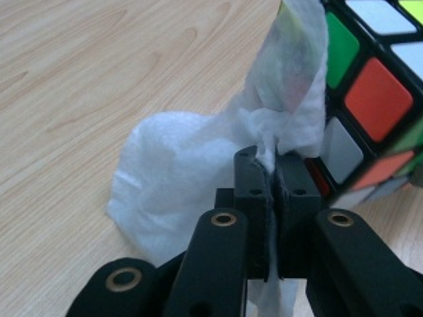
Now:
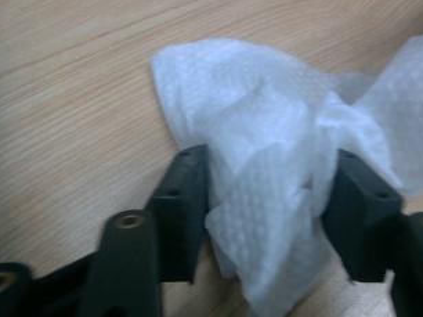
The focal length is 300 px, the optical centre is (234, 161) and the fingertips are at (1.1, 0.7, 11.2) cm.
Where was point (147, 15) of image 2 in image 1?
[20, 169]
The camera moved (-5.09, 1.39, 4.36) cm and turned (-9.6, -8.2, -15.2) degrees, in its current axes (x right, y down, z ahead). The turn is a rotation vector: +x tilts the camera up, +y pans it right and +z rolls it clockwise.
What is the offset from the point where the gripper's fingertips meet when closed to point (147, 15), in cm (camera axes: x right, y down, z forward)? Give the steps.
Match in image 1: (20, 169)
Lens distortion: small
Without the rotation = (20, 169) rotated by (9.6, 8.2, 15.2) degrees = (86, 73)
Disparity in x = 86 - 147 = -61 px
Pixels from centre = 86 - 234 = -148 px
Depth = (focal length × move right - pixels from centre × move ahead) / disparity = (300 × (-5.09) - (-148) × 4.36) / (-61) = (-1527 - (-645.28)) / (-61) = -881.72 / (-61) = 14.5 cm
Right of the camera = (x - centre x) × depth / focal length = (147 - 234) × 14.5 / 300 = -4.2 cm
Down from the camera = (y - centre y) × depth / focal length = (15 - 161) × 14.5 / 300 = -7.1 cm
From the fingertips = (right, down, depth) - fingertips = (-4.2, -7.1, 14.5) - (1.1, 0.7, 11.2) = (-5.3, -7.8, 3.3) cm
Between the fingers? no
